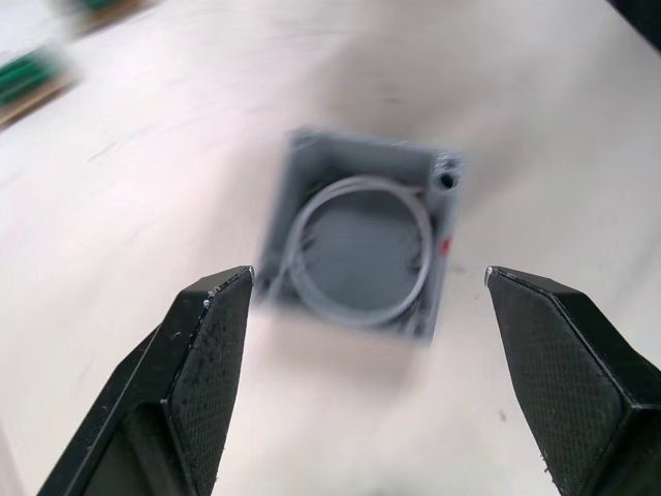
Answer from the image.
**Question:** Let me check the distance from the surface at (183, 476) to the surface at (17, 79). [cm] Tell me briefly.
**Answer:** Around 27.3cm.

**Question:** Let me check the distance from the surface at (34, 119) to the surface at (184, 359). [cm] Tell me briefly.
**Answer:** Around 24.6cm.

**Question:** Let me check the distance from the surface at (534, 311) to the surface at (577, 432). [cm] Tell me briefly.
**Answer:** Around 2.2cm.

**Question:** I'd like the distance from the camera to the surface at (17, 79). [cm] Tell me briefly.
**Answer:** Looks like 23.7cm.

**Question:** Find the distance between the surface at (534, 311) and the camera. [cm] Tell me briefly.
**Answer:** The surface at (534, 311) sits about 8.0cm away.

